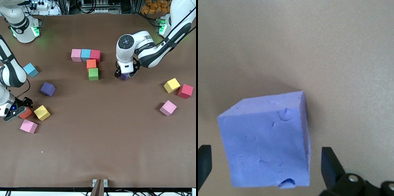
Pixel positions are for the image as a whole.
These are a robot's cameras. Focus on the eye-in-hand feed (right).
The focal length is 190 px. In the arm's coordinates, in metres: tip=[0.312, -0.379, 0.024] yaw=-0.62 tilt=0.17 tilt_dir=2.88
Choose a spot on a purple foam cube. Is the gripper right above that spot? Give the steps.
Purple foam cube: at (265, 143)
Spot straight below the gripper: (267, 156)
Error right in the image ≈ 0.006 m
Error up in the image ≈ 0.025 m
Image right, in the arm's axes = (cos(yaw), sin(yaw)) = (cos(-0.62), sin(-0.62)) = (0.814, -0.581)
Image up, in the arm's axes = (-sin(yaw), cos(yaw)) = (0.581, 0.814)
Move = error right × image right + error up × image up = 0.006 × (0.814, -0.581) + 0.025 × (0.581, 0.814) = (0.019, 0.017) m
Goal = tip + move = (0.312, -0.379) + (0.019, 0.017) = (0.331, -0.362) m
Distance to move = √(0.019² + 0.017²) = 0.025 m
Lined up (within 0.02 m)? 0.025 ≥ 0.02, so no
